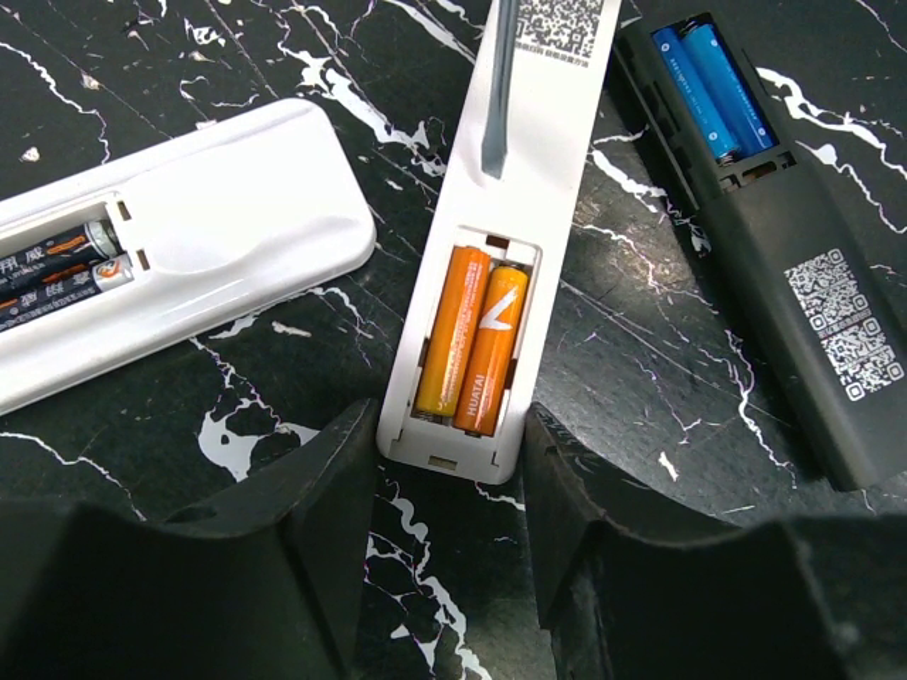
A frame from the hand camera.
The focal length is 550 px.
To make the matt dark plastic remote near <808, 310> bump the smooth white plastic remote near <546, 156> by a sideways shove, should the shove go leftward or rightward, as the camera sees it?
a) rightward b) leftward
b) leftward
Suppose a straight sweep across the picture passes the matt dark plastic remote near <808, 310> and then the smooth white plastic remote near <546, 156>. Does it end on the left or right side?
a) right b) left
b) left
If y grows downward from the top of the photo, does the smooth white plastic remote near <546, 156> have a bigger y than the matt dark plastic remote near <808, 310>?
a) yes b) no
b) no
